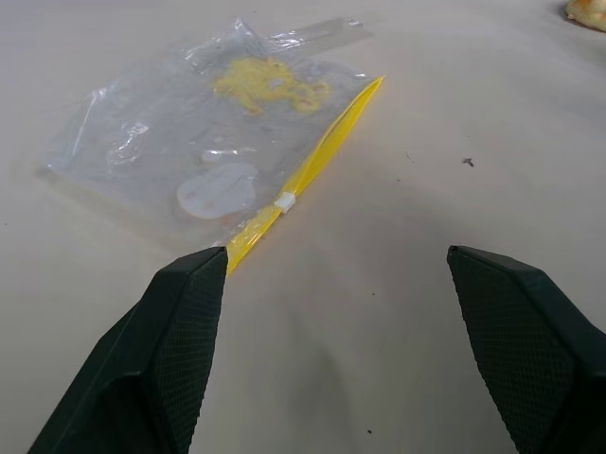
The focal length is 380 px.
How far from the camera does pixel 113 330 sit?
2.51 inches

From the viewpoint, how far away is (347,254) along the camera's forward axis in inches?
6.90

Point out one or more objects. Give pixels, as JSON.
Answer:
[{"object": "orange snack", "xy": [589, 12]}]

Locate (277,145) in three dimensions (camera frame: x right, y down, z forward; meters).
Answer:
(-0.015, -0.051, 0.223)

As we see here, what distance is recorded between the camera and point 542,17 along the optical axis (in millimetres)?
369

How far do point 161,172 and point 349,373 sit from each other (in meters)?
0.142

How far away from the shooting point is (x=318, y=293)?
161 millimetres

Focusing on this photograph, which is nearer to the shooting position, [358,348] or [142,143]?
[358,348]

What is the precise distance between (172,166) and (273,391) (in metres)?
0.133

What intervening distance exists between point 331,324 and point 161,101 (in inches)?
7.26

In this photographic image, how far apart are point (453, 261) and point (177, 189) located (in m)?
0.145

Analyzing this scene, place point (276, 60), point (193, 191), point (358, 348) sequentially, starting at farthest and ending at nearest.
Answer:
1. point (276, 60)
2. point (193, 191)
3. point (358, 348)

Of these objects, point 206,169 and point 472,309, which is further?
point 206,169

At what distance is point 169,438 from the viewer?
0.064 meters

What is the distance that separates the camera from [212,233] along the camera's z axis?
18.0 cm

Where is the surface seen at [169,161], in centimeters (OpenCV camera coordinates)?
(-7.5, -3.9, 20.9)

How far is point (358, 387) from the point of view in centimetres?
13.5

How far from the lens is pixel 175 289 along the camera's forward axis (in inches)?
2.79
